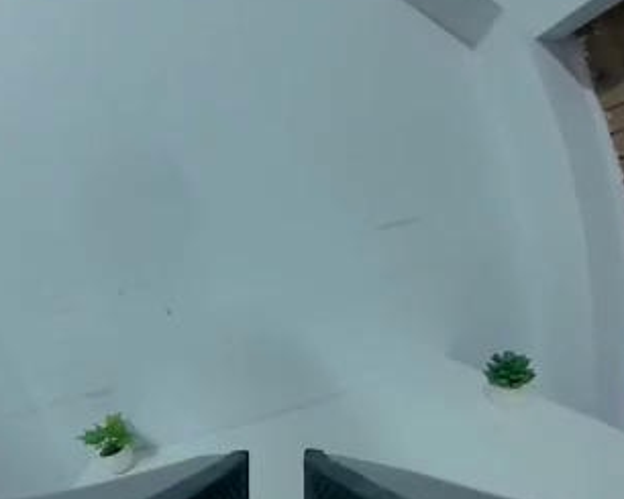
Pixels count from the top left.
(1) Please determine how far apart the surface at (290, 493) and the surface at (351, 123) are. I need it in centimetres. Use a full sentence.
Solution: The actual distance between the surface at (290, 493) and the surface at (351, 123) is close to 63.9 cm.
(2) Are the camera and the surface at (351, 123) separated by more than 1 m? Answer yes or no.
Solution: no
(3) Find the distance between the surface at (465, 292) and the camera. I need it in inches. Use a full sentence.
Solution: The surface at (465, 292) is at a depth of 25.0 in.
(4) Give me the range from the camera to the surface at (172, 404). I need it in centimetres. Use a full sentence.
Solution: From the viewpoint of this photo, the surface at (172, 404) is 48.4 cm away.
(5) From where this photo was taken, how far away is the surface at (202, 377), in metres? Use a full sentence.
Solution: The camera sees the surface at (202, 377) at a depth of 0.502 m.
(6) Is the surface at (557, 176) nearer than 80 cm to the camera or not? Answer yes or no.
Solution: yes
